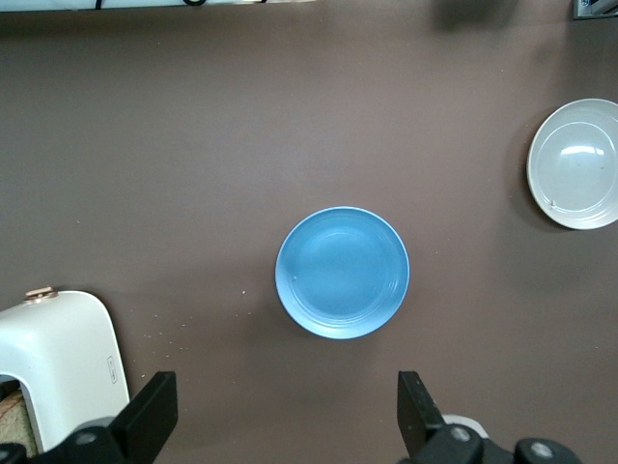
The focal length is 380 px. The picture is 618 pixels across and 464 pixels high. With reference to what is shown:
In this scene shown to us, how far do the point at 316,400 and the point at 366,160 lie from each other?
0.382 meters

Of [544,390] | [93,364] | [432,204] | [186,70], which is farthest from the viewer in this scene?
[544,390]

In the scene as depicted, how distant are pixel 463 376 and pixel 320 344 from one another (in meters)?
0.244

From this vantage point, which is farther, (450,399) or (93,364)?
(450,399)

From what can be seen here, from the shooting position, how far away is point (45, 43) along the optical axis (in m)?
0.511

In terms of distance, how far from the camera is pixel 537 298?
60.5 cm

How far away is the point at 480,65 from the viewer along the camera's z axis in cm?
56.3

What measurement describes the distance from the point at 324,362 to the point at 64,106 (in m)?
0.532

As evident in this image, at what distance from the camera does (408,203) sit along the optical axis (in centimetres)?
57.4

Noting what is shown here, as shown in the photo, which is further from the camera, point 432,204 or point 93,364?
point 432,204

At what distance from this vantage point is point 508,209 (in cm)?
58.7

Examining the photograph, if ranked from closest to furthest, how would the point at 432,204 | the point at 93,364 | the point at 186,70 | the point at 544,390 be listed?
the point at 93,364 < the point at 186,70 < the point at 432,204 < the point at 544,390

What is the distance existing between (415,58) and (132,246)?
0.503 m

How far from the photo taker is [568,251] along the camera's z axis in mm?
602

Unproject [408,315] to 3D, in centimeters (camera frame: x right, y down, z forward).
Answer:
(15.2, 12.5, 59.0)

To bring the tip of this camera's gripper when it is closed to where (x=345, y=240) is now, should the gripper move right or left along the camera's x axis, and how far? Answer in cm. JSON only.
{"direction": "right", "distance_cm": 5.9}

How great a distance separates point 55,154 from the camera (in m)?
0.525

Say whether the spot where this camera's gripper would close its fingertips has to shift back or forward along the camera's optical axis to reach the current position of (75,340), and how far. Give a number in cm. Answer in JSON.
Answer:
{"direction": "forward", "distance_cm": 28.5}

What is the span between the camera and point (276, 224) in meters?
0.560

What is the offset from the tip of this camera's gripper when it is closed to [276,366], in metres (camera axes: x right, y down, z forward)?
(-0.045, 0.140, 0.415)

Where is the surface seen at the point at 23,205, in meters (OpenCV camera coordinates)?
(-0.411, -0.044, 0.527)

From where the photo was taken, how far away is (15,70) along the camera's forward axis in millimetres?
511

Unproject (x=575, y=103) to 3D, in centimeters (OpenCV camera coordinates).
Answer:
(39.4, -19.8, 55.6)

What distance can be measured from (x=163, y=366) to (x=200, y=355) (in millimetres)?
58

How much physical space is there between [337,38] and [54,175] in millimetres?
451

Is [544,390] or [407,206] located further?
[544,390]

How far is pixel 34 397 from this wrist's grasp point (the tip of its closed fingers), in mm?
380
